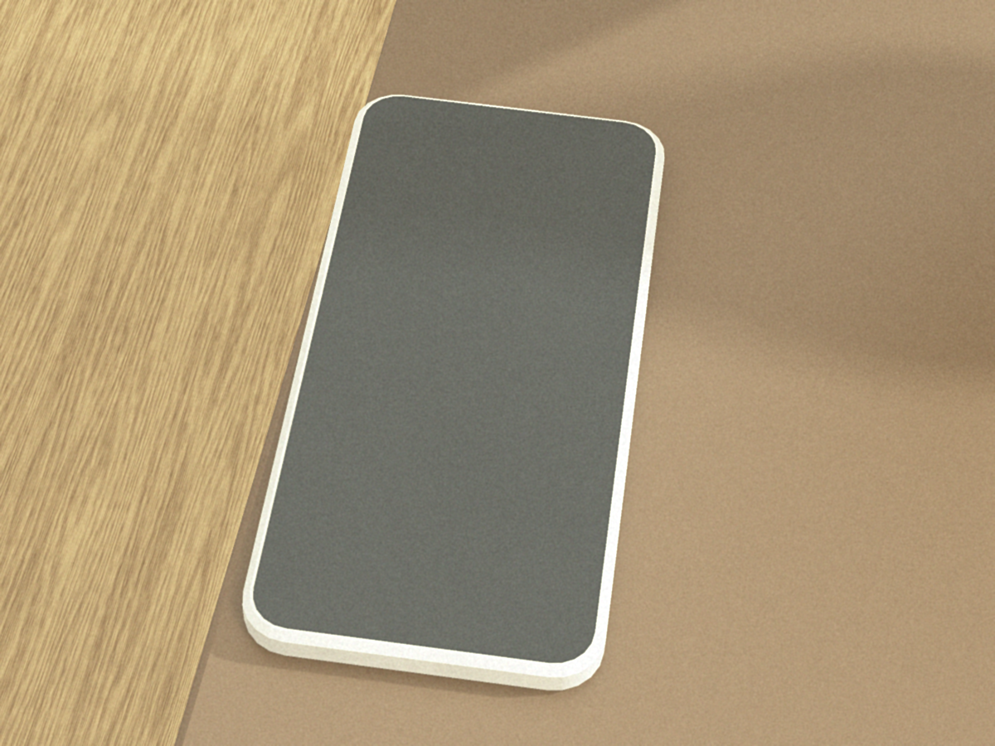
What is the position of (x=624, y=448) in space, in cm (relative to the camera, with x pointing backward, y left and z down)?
(-46.2, -2.6, 1.5)

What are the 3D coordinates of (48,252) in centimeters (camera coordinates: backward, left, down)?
(-169.2, 33.0, -8.9)

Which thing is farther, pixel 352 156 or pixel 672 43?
pixel 672 43

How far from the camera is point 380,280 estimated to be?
48.6 centimetres

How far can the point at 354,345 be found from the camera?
475 millimetres

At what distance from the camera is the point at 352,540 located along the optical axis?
1.464ft

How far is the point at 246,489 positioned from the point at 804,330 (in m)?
1.107

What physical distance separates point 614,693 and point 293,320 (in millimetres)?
1239

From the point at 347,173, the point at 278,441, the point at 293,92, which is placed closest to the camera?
the point at 278,441

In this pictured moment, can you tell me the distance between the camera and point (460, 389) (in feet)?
1.539

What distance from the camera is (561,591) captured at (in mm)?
441

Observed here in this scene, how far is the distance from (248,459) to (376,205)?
1100mm

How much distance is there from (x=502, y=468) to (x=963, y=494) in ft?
0.309

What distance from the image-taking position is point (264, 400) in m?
1.616

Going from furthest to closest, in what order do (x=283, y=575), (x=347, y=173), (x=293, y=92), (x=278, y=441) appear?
(x=293, y=92) → (x=347, y=173) → (x=278, y=441) → (x=283, y=575)

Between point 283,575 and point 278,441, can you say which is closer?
point 283,575

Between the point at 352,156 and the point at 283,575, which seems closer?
the point at 283,575

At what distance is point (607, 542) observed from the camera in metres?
0.448

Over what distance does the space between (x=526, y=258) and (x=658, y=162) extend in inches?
1.62

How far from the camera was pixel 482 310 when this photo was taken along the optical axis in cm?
48.2

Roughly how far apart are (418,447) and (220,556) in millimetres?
1095

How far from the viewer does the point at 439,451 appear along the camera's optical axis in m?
0.460

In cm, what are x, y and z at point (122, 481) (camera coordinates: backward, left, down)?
(-157.1, 25.6, 7.4)
